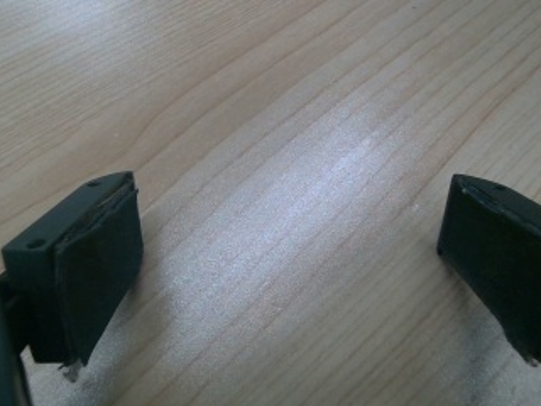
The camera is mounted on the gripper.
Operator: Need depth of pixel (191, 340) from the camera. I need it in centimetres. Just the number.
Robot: 9.2
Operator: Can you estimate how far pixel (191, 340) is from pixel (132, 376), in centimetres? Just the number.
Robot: 1.6
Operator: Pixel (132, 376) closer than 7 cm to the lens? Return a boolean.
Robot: false
